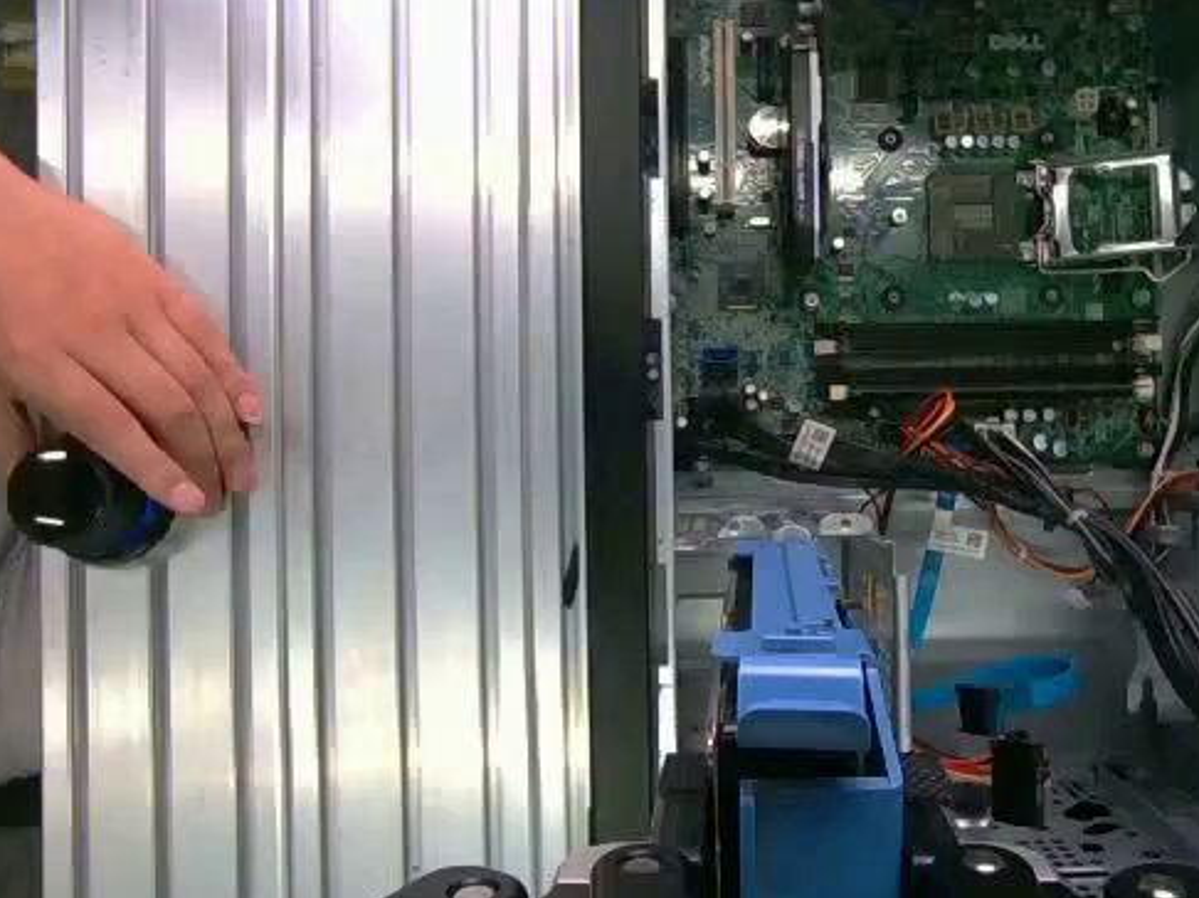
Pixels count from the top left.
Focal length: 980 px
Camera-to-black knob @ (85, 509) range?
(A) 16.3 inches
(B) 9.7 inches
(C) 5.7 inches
A
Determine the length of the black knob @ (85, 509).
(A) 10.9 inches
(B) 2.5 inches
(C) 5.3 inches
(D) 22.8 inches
B
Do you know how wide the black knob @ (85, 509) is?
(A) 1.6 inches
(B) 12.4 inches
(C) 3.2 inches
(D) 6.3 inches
A
